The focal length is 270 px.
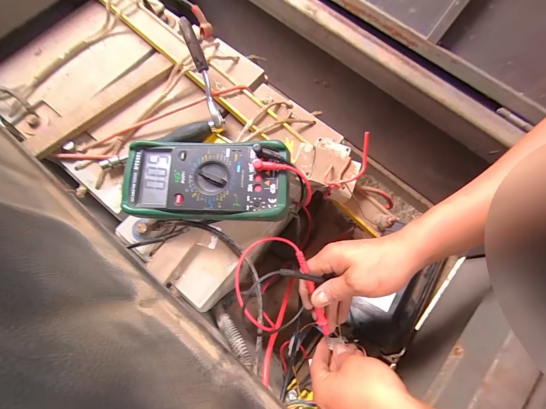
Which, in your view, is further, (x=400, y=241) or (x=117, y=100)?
(x=117, y=100)

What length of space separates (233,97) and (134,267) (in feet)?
0.94

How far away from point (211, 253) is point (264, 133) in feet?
0.60

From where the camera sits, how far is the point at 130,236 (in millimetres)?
370

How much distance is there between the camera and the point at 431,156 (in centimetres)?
60.5

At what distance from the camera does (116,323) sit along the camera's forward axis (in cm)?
13.5

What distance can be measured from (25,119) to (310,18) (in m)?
0.45

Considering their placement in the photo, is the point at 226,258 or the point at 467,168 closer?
the point at 226,258

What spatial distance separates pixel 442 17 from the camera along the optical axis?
332 millimetres

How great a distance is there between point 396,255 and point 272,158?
0.554ft

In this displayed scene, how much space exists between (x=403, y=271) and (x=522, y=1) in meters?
0.33

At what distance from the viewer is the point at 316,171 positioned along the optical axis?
1.113ft

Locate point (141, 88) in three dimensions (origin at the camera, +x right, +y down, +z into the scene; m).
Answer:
(-0.206, -0.182, 0.424)

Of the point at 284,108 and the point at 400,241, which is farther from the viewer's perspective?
the point at 284,108

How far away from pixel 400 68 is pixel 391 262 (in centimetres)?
25.1

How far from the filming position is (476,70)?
32.9cm

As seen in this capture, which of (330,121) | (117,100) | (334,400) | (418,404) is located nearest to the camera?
(418,404)

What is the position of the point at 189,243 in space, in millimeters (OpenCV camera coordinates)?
(-108, 50, 348)

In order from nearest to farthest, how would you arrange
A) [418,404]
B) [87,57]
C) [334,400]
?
[418,404]
[334,400]
[87,57]

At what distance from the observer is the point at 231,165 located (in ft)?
1.05

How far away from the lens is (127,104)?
0.42 metres

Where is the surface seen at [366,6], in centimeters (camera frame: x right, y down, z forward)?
(12.7, -27.0, 36.7)

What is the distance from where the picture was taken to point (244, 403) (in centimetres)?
15.4
